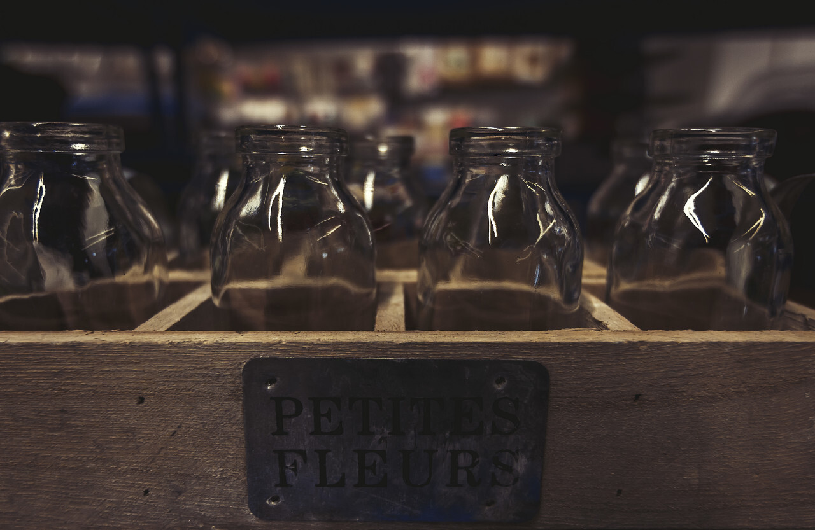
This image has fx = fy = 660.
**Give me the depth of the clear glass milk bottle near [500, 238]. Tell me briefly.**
Around 248 millimetres.

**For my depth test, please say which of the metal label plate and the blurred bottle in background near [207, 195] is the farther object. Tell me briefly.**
The blurred bottle in background, by depth.

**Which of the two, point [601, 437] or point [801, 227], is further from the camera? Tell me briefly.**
Point [801, 227], I'd say.

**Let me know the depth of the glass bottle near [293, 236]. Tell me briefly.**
The camera is 247 millimetres from the glass bottle near [293, 236].

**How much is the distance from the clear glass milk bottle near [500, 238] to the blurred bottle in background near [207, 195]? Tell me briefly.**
Just about 172 millimetres.

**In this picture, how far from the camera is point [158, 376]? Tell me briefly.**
The depth is 223 millimetres.

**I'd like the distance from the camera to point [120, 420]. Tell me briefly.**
226 millimetres from the camera.

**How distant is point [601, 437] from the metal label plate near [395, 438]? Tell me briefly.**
Looks like 72 millimetres.

